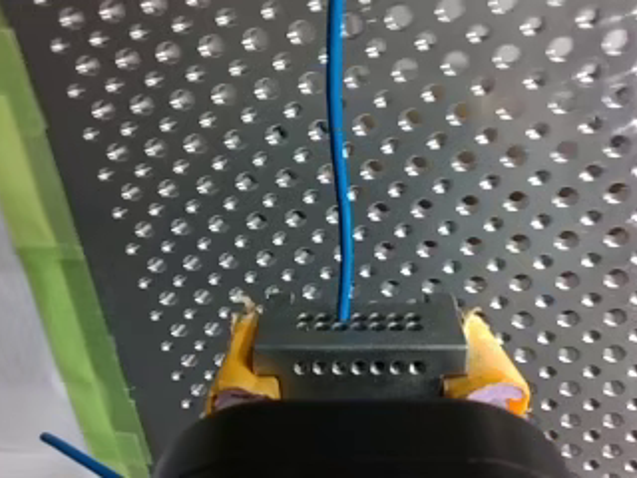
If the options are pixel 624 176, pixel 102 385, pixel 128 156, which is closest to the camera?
pixel 624 176

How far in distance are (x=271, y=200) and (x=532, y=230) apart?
0.396ft

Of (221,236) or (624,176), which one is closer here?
(624,176)

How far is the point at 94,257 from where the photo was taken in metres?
0.32

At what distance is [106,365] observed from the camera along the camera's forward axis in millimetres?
355

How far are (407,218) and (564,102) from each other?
0.266 ft

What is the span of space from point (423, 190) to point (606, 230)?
0.263 ft

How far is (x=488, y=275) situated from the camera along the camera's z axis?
0.28 m

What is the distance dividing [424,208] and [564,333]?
90mm

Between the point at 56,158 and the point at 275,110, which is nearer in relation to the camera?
the point at 275,110

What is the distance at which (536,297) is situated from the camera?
27.4cm

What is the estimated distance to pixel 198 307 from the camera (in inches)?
12.67

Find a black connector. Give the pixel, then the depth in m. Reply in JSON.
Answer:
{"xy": [359, 345], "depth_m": 0.112}

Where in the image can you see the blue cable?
(337, 150)

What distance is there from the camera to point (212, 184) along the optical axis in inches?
11.47

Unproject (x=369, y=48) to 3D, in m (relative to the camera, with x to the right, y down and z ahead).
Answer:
(0.021, -0.077, 0.245)

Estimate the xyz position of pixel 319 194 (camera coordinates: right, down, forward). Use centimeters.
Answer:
(0.1, -2.1, 27.8)

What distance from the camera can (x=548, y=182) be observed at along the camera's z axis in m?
0.25

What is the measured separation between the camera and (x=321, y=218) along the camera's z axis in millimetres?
282
